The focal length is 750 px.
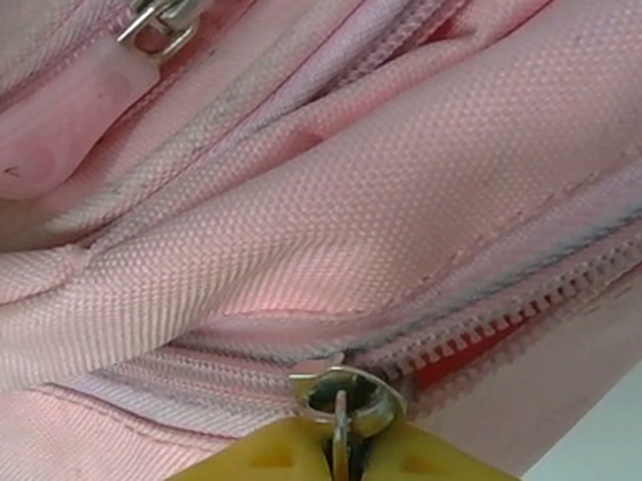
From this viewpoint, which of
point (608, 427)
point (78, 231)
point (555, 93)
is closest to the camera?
point (555, 93)

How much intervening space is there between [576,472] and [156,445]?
123 mm

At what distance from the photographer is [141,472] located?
107 mm

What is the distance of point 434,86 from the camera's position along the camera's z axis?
3.09 inches

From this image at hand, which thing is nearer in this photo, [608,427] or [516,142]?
[516,142]

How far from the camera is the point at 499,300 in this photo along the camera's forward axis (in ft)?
0.274

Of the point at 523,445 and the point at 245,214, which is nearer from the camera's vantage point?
the point at 245,214

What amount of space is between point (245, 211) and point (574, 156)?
0.036 m

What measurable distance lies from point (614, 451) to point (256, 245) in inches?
5.42

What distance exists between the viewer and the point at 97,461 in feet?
0.360

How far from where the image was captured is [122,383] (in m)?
0.100

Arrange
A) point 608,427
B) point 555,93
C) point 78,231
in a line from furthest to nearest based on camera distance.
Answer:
point 608,427, point 78,231, point 555,93

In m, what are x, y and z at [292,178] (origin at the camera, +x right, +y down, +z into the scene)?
(-0.003, -0.007, 0.080)

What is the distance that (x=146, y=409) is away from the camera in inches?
3.96

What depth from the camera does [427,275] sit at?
0.082m

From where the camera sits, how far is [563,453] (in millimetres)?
188

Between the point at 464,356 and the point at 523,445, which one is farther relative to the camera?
the point at 523,445

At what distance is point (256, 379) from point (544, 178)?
41 millimetres

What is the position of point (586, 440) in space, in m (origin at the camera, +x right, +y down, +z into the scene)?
(0.066, 0.049, 0.185)

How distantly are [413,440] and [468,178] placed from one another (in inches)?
1.20

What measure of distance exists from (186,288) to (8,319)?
0.090 feet

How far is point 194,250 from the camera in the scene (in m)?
0.082

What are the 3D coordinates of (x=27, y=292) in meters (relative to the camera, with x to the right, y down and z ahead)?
(-0.037, 0.006, 0.094)
